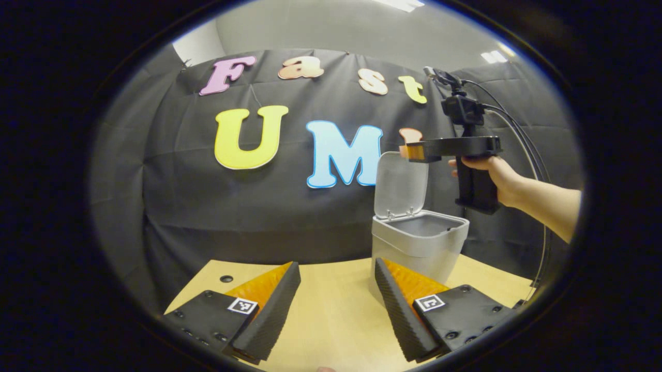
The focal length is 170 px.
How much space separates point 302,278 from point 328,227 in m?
0.276

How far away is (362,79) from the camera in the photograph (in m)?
0.825

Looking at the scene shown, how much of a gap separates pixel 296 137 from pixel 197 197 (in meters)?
0.558

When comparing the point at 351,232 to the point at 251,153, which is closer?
the point at 251,153

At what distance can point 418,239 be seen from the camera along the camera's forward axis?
26.8 centimetres

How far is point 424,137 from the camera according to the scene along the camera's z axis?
0.910 meters

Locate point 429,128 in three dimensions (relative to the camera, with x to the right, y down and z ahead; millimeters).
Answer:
(695, -482, 931)

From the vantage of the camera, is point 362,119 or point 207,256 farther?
point 362,119

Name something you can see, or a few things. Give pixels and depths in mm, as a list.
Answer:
- tabletop (331, 310): 370 mm

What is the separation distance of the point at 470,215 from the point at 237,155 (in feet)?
4.653

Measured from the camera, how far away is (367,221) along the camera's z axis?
75.4cm

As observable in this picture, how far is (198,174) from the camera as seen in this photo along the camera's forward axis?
1.893 feet

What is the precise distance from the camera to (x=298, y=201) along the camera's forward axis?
0.684 m

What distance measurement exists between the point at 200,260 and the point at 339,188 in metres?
0.827

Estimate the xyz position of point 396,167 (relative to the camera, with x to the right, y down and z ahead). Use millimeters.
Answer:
(199, -72, 458)

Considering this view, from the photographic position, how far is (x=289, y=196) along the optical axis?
676 millimetres

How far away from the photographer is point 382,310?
349 mm

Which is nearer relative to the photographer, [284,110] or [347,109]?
[284,110]
